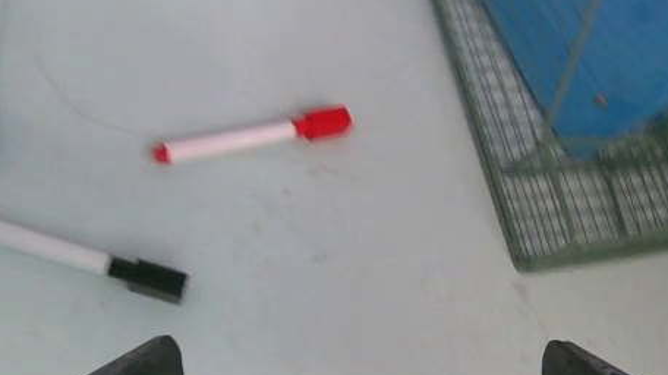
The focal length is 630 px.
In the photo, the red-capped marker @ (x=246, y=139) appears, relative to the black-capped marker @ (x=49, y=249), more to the right.
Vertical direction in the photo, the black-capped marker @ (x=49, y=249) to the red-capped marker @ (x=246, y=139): up.
